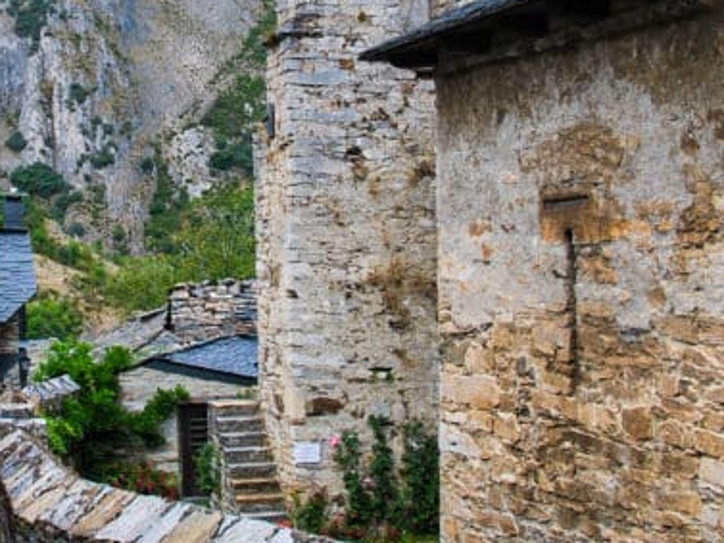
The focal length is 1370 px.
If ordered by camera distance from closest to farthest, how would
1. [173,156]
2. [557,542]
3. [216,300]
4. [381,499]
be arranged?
[557,542]
[381,499]
[216,300]
[173,156]

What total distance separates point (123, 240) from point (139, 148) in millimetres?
8874

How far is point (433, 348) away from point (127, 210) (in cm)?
6001

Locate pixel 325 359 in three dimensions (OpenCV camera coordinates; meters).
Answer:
(-0.43, 0.97, 15.53)

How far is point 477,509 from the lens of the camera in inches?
356

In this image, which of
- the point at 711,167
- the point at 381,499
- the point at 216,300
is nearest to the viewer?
the point at 711,167

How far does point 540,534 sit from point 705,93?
9.84 feet

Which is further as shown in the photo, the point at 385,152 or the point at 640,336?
the point at 385,152

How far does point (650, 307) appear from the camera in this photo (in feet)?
23.9

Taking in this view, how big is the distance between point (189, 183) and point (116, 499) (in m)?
67.4

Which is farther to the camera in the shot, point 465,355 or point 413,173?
point 413,173

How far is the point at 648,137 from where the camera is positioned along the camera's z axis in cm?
716

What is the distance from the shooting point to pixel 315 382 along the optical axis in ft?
50.7

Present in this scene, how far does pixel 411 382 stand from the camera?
15.8 m

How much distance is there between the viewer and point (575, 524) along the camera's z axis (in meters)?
8.07

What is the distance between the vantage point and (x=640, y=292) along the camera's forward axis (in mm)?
7346

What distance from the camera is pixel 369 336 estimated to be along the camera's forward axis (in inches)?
617

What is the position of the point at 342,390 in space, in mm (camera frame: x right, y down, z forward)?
(-237, 1309, 15547)

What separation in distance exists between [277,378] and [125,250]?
55550mm

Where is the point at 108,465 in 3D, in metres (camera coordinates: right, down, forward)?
(-3.38, 2.57, 18.31)

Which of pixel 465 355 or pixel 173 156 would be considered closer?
pixel 465 355

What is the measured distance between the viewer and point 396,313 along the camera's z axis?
15740 millimetres

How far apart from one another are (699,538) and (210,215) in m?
56.7
